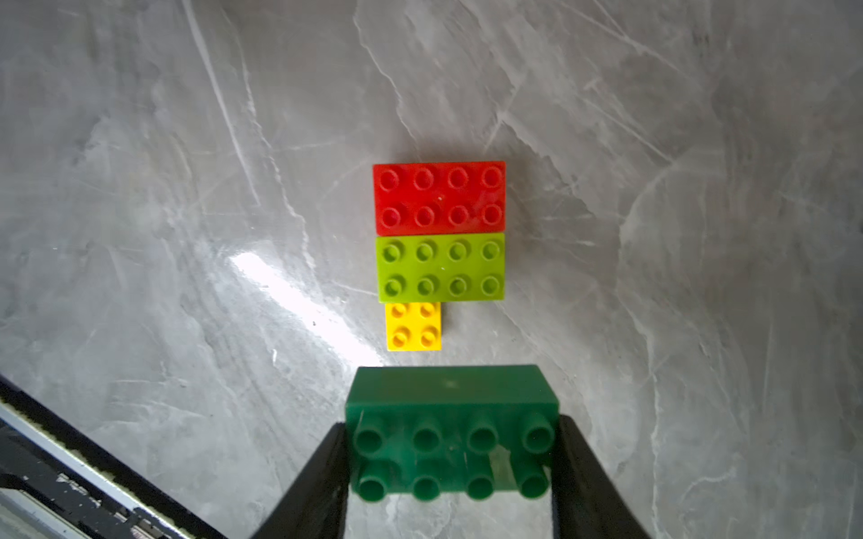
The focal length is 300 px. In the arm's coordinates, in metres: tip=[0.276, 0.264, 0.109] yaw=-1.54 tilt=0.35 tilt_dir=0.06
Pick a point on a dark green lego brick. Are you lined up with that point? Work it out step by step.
Dark green lego brick: at (447, 429)
Going straight down, the gripper lands at: (431, 441)
Gap right in the image ≈ 0.005 m
Gap up in the image ≈ 0.007 m
Image right, in the arm's axes = (cos(yaw), sin(yaw)) = (cos(-1.54), sin(-1.54)) = (0.031, -1.000)
Image up, in the arm's axes = (-sin(yaw), cos(yaw)) = (1.000, 0.031)
Move = gap right * image right + gap up * image up = 0.005 * (0.031, -1.000) + 0.007 * (1.000, 0.031) = (0.007, -0.005) m
Target = tip + move = (0.276, 0.264) + (0.007, -0.005) = (0.283, 0.259) m
Distance to move = sqrt(0.007^2 + (-0.005)^2) = 0.009 m
Lined up (within 0.02 m)? 0.009 < 0.02, so yes
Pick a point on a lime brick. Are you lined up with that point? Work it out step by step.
Lime brick: at (447, 266)
Going straight down, the gripper lands at: (431, 441)
Gap right in the image ≈ 0.007 m
Gap up in the image ≈ 0.045 m
Image right, in the arm's axes = (cos(yaw), sin(yaw)) = (cos(-1.54), sin(-1.54)) = (0.031, -1.000)
Image up, in the arm's axes = (-sin(yaw), cos(yaw)) = (1.000, 0.031)
Move = gap right * image right + gap up * image up = 0.007 * (0.031, -1.000) + 0.045 * (1.000, 0.031) = (0.045, -0.006) m
Target = tip + move = (0.276, 0.264) + (0.045, -0.006) = (0.321, 0.258) m
Distance to move = sqrt(0.045^2 + (-0.006)^2) = 0.045 m
Lined up (within 0.02 m)? 0.045 >= 0.02, so no
